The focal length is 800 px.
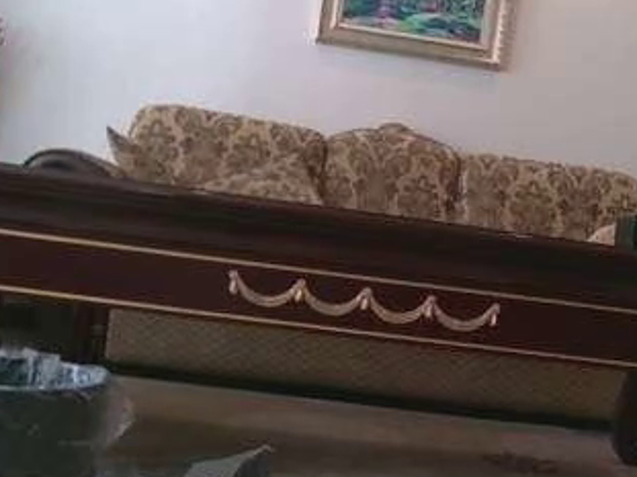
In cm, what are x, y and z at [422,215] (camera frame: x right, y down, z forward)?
(39.9, -8.5, 303.9)

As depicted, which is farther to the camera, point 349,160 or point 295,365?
point 349,160

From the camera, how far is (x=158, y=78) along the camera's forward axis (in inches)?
137.89

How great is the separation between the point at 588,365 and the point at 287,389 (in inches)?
52.92

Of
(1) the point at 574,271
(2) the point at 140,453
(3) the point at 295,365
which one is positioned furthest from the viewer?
(3) the point at 295,365

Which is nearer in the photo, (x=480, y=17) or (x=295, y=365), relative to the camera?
(x=295, y=365)

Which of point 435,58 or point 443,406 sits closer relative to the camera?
point 443,406

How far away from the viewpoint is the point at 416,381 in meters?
2.457

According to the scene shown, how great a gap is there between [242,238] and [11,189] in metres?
0.372

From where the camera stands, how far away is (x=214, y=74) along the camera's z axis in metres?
3.492

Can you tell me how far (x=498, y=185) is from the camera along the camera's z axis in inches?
121.96

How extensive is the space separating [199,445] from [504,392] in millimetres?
1093

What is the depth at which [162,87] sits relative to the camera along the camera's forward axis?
350.1cm

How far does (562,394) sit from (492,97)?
4.875ft

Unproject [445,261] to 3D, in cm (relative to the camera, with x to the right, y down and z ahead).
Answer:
(21.3, 3.8, 133.1)

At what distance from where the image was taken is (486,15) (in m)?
3.432

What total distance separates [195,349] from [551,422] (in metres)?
1.135

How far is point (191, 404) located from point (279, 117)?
161.0cm

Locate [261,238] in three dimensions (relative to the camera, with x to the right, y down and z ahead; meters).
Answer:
(-0.091, 0.001, 1.349)

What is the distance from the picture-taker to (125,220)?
4.455 ft

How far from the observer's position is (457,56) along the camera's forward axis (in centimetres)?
343.1

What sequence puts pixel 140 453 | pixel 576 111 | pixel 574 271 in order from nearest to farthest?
pixel 574 271 → pixel 140 453 → pixel 576 111

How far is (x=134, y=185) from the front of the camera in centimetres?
132.4
